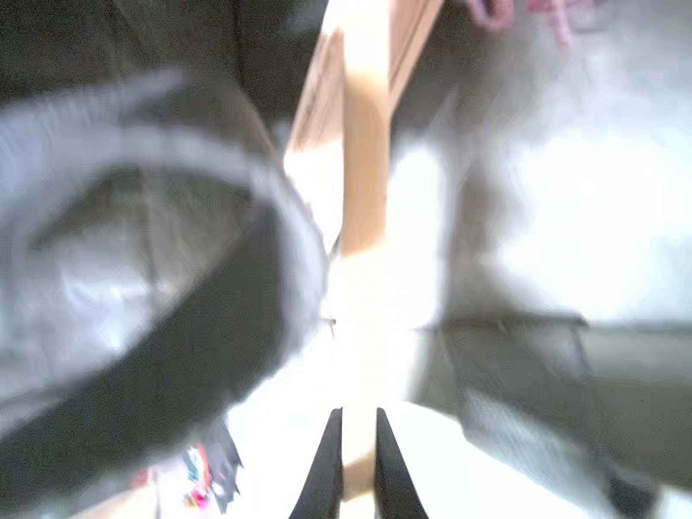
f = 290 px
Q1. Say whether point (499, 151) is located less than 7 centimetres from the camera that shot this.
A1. nope

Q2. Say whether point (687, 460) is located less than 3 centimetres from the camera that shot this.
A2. nope

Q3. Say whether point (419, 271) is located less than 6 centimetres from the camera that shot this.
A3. nope

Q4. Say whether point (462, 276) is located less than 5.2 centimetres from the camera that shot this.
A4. nope

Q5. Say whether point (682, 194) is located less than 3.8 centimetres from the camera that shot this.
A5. nope

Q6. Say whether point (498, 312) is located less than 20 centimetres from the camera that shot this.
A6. yep

